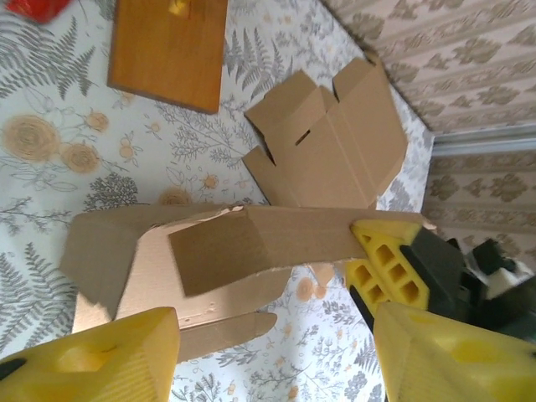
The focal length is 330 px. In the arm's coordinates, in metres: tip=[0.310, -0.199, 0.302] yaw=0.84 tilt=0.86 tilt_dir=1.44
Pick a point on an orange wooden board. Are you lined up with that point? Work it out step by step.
Orange wooden board: pixel (166, 56)
Where the gripper would land if lowered vertically: (65, 240)
Error right in the image ≈ 0.092 m
Error up in the image ≈ 0.187 m
Image right, in the arm's axes = (cos(yaw), sin(yaw)) = (cos(0.84), sin(0.84)) = (0.667, 0.745)
Image up, in the arm's axes = (-sin(yaw), cos(yaw)) = (-0.745, 0.667)
Move = error right × image right + error up × image up = 0.092 × (0.667, 0.745) + 0.187 × (-0.745, 0.667) = (-0.078, 0.193) m
Target = tip + move = (0.310, -0.199) + (-0.078, 0.193) = (0.232, -0.006) m
Distance to move = √((-0.078)² + 0.193²) = 0.208 m
Lined up (within 0.02 m)? 0.208 ≥ 0.02, so no
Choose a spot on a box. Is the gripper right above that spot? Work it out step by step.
Box: pixel (211, 261)
Where the gripper would land if lowered vertically: (65, 240)
Error right in the image ≈ 0.013 m
Error up in the image ≈ 0.008 m, after correcting for the viewing angle (in raw pixels, the point is below the landing spot)
Image right, in the arm's axes = (cos(yaw), sin(yaw)) = (cos(0.84), sin(0.84)) = (0.667, 0.745)
Image up, in the arm's axes = (-sin(yaw), cos(yaw)) = (-0.745, 0.667)
Move = error right × image right + error up × image up = 0.013 × (0.667, 0.745) + 0.008 × (-0.745, 0.667) = (0.003, 0.015) m
Target = tip + move = (0.310, -0.199) + (0.003, 0.015) = (0.313, -0.184) m
Distance to move = √(0.003² + 0.015²) = 0.015 m
Lined up (within 0.02 m)? 0.015 < 0.02, so yes
